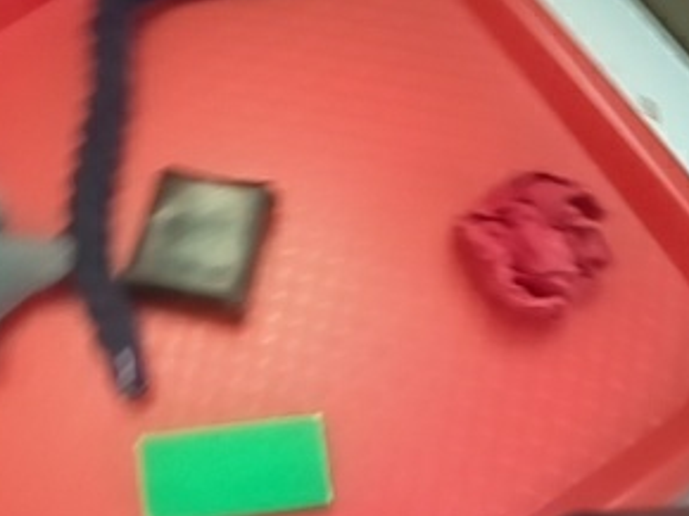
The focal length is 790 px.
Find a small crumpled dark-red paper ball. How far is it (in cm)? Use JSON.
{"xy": [538, 243], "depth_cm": 24.9}
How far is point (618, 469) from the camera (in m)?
0.257
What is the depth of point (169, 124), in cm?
29.7
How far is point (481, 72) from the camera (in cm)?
29.6
